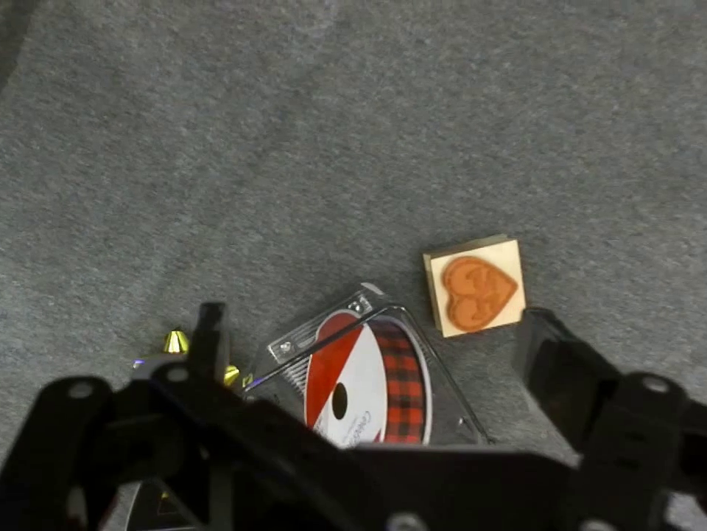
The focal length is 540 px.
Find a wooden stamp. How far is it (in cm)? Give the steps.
Position in the image: (472, 271)
Opposite edges: (431, 294), (521, 276)
Span in the image = sqrt((521 - 431)^2 + (294 - 276)^2) = 92 px
Real span ≈ 5.4 cm
Depth = focal length * real span / span in the image = 540 * 5.4 / 92 = 31.7 cm
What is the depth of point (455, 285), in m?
0.322
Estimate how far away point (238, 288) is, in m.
0.347
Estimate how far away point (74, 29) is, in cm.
30.4
